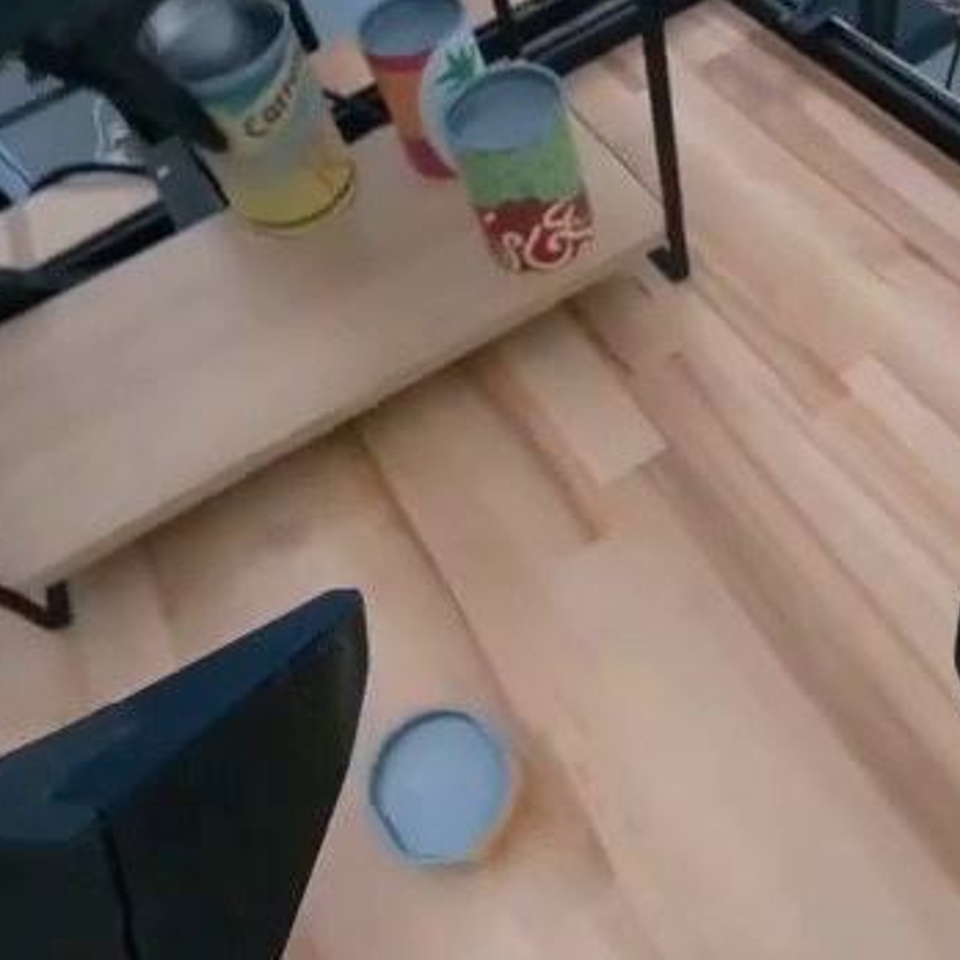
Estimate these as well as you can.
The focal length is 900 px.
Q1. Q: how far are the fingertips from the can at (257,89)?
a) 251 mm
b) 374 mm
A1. b

